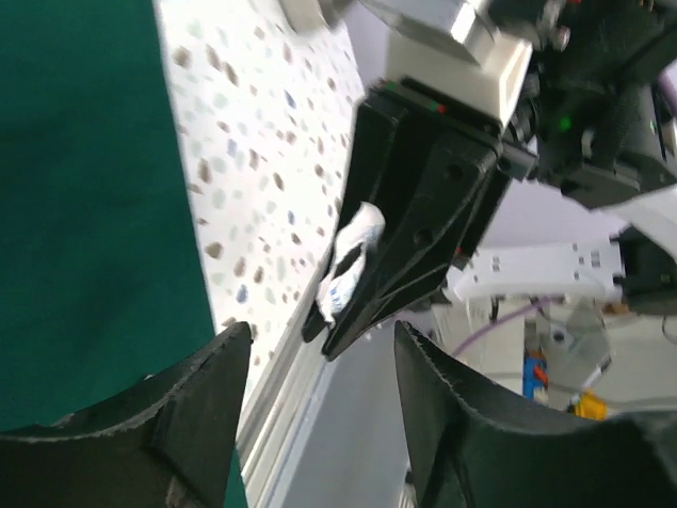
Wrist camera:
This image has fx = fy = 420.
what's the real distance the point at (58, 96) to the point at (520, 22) approximately 0.257 meters
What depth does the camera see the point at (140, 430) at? approximately 0.065 meters
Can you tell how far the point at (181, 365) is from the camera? approximately 0.102 meters
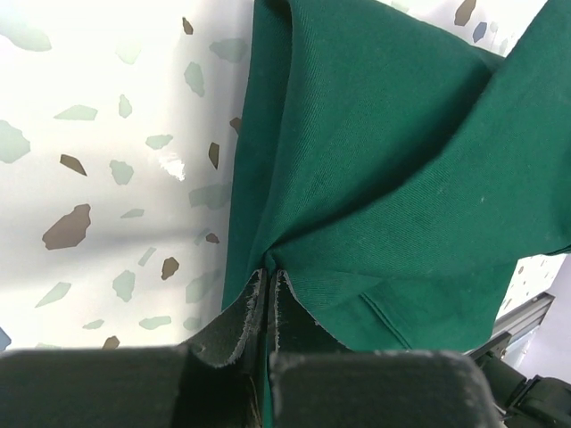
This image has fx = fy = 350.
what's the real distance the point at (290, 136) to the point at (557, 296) approximately 0.836 meters
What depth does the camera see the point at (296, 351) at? approximately 0.034 meters
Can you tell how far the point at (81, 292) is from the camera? approximately 0.152 meters
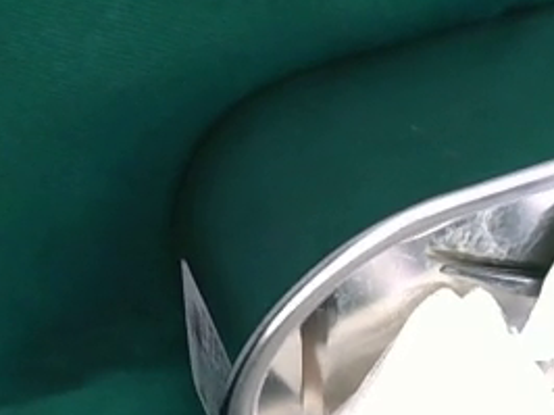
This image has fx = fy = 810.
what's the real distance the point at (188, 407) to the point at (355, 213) approximately 0.084 meters
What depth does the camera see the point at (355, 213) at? approximately 0.103 meters
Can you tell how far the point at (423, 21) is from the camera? approximately 0.137 meters
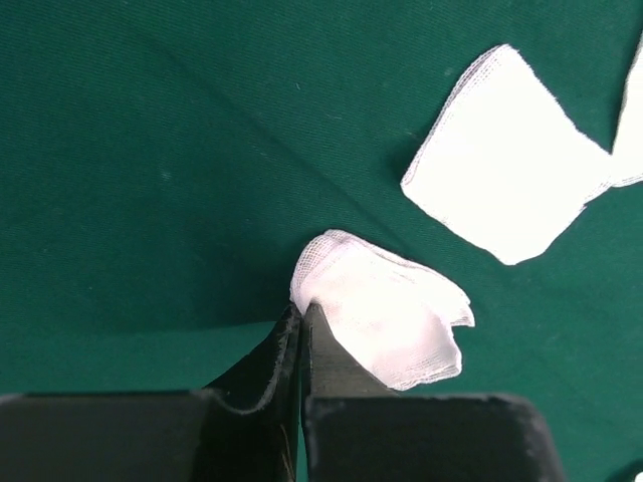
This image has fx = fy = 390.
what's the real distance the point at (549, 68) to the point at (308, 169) approximately 0.079 meters
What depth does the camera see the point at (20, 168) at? approximately 0.103 meters
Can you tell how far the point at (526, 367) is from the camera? approximately 0.198 meters
